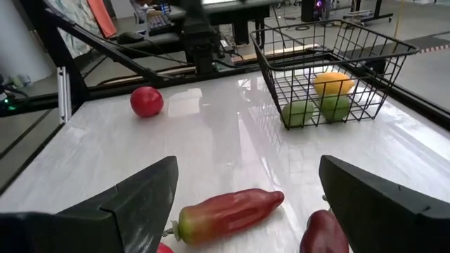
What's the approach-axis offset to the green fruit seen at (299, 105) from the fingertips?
29 centimetres
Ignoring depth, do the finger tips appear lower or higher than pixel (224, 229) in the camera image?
higher
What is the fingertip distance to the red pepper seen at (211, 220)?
16 centimetres
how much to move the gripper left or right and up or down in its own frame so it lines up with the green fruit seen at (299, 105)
right: 11 centimetres, then down: 4 centimetres
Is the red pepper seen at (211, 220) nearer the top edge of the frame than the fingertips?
no
